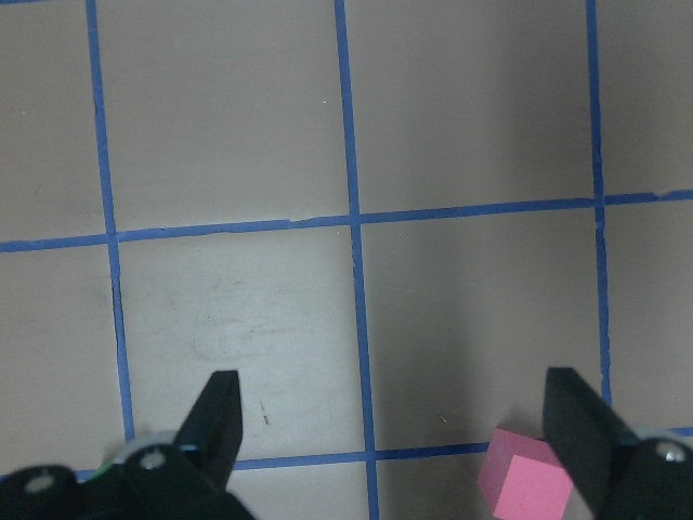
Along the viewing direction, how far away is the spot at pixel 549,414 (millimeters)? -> Relative to the camera, the spot at pixel 549,414 sits at a depth of 141 millimeters.
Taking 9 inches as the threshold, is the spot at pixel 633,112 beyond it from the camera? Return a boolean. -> true
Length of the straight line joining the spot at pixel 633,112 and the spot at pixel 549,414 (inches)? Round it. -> The distance from the spot at pixel 633,112 to the spot at pixel 549,414 is 18 inches.
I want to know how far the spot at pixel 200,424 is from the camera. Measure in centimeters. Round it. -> The range from the camera to the spot at pixel 200,424 is 11 centimeters.
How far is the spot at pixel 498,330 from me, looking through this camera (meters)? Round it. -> The spot at pixel 498,330 is at a depth of 0.50 meters.
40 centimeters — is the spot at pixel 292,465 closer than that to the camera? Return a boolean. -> false
